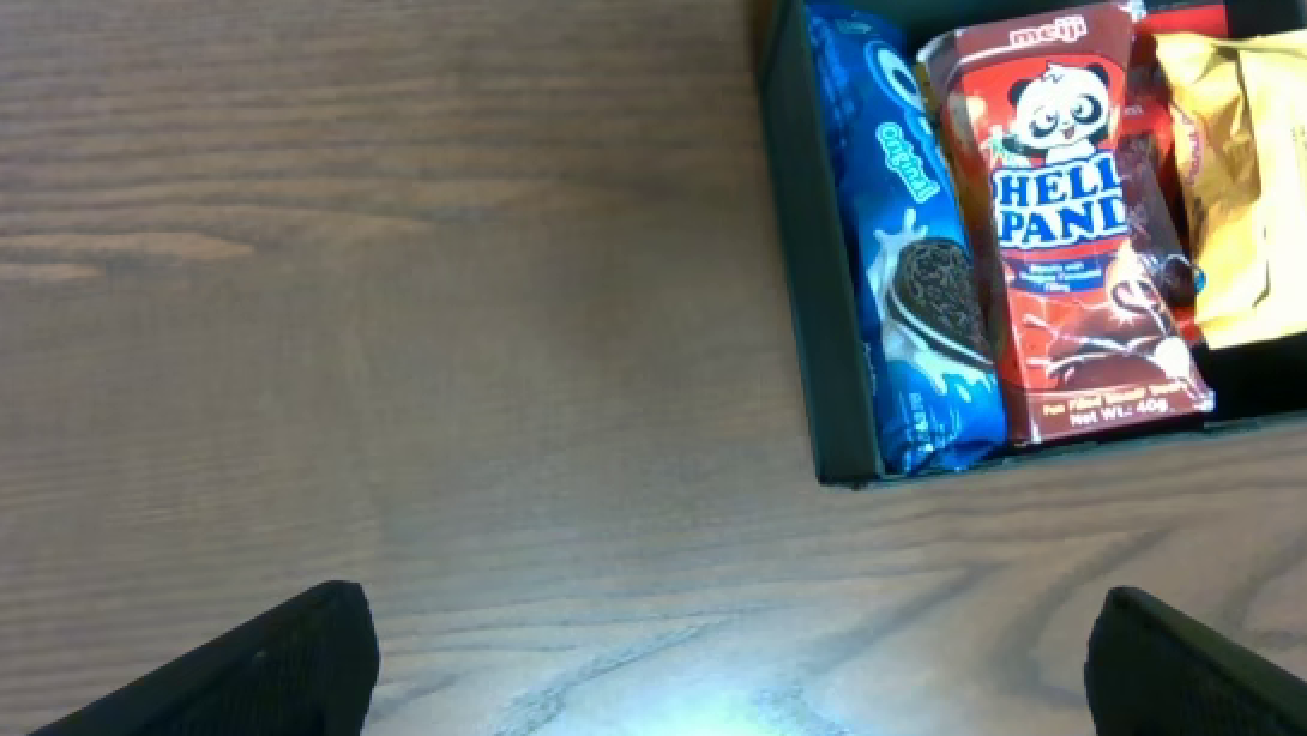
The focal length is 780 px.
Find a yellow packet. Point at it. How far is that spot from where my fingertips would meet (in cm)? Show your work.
Where the fingertips would meet: at (717, 626), depth: about 9.5 cm
Yellow packet: at (1298, 279), depth: about 26.3 cm
Ahead = object depth - fingertip depth = 26.3 - 9.5 = 16.8 cm
Right of the fingertips: about 19.7 cm
Down from the fingertips: about -5.8 cm
Straight-line distance = sqrt(ahead^2 + right^2 + down^2) = sqrt(16.8^2 + 19.7^2 + (-5.8)^2) = 26.5 cm
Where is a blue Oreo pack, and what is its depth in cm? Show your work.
Position in the image: (941, 420)
Edges: (847, 243), (963, 223)
Apparent size = sqrt((963 - 847)^2 + (243 - 223)^2) = 118 px
Real size: about 3.8 cm
Depth = focal length * real size / apparent size = 780 * 3.8 / 118 = 25.1 cm
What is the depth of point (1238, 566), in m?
0.34
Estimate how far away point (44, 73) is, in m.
0.33
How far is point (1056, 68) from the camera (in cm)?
24.8
